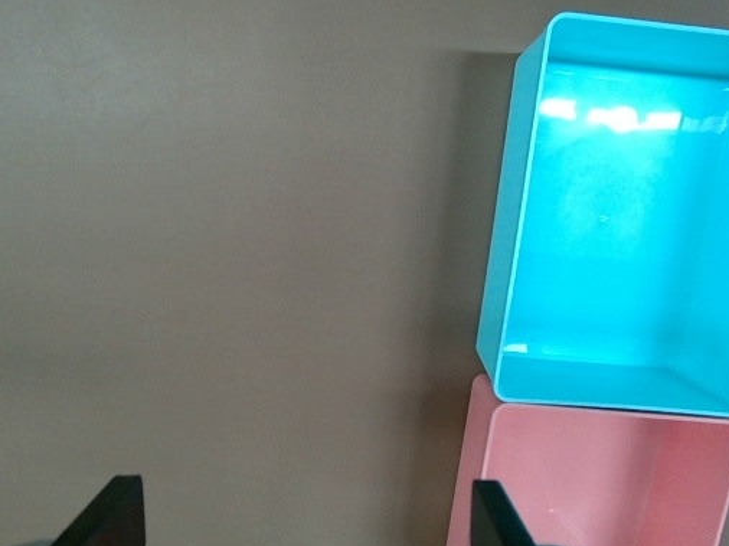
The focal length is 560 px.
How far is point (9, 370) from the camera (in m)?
0.58
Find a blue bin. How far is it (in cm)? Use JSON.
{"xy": [651, 203], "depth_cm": 56.4}
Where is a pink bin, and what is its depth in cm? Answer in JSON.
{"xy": [628, 489], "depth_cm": 63.0}
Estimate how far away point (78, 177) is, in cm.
53.9
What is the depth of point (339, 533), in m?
0.63
